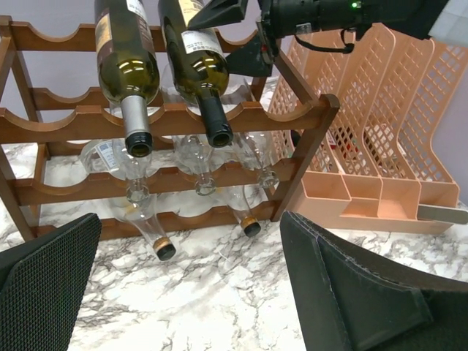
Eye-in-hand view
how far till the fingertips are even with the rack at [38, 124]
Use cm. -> 18.6 centimetres.
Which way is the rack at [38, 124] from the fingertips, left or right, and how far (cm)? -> 17.2 centimetres left.
